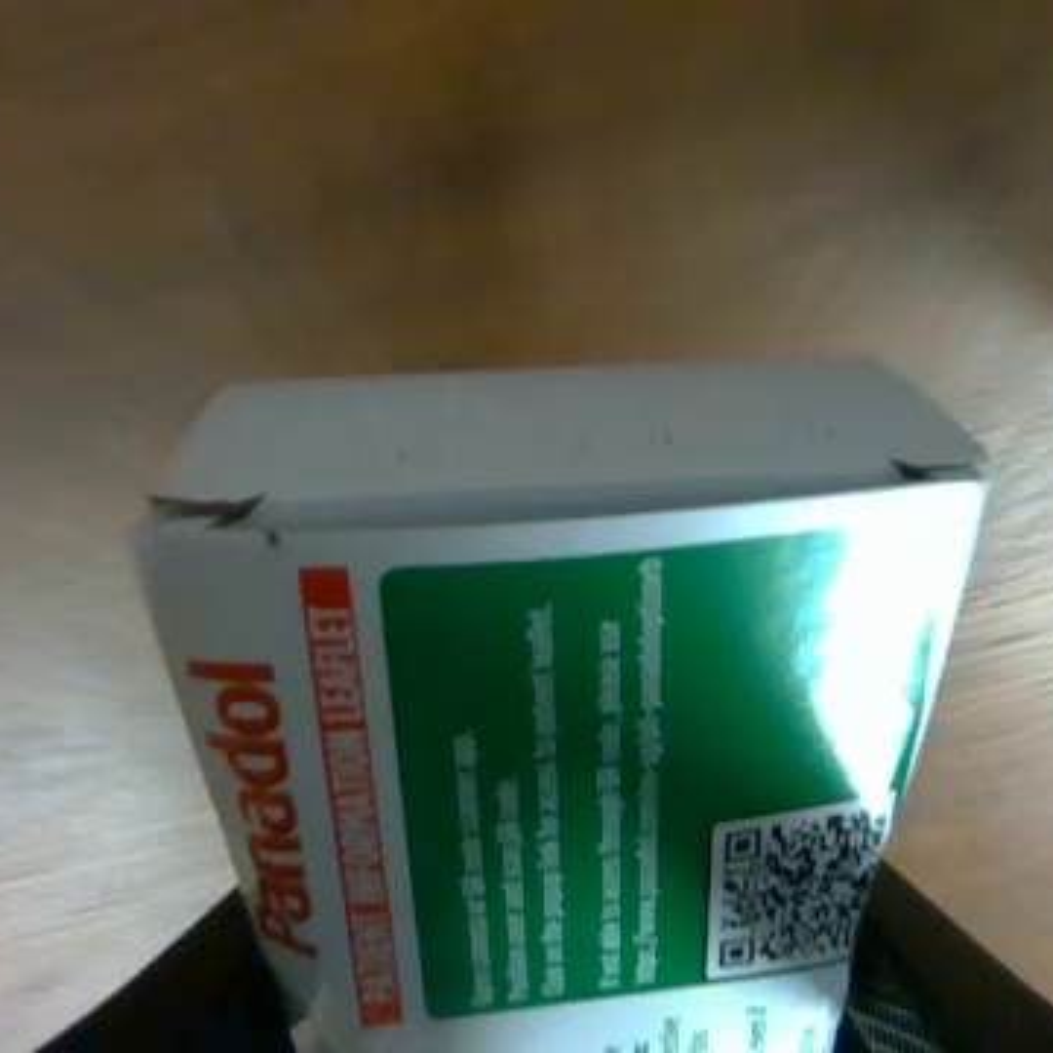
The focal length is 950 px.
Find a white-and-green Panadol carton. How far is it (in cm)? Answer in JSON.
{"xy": [557, 598], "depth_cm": 5.5}
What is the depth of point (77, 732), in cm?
12.3
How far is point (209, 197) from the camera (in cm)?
9.4
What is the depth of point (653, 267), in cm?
10.3
